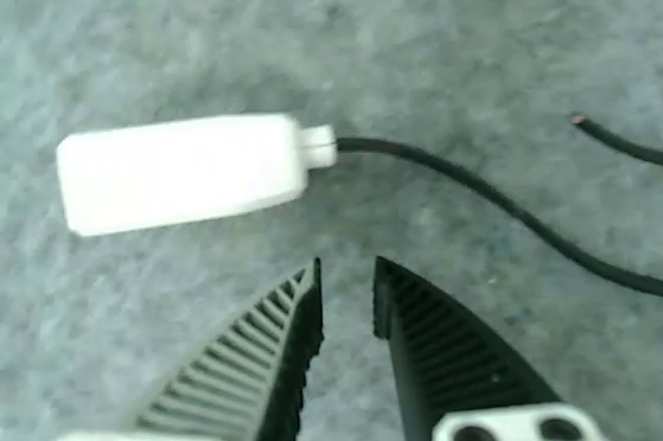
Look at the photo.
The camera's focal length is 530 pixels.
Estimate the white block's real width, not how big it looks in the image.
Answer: 0.8 inches.
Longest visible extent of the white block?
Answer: 2.3 inches.
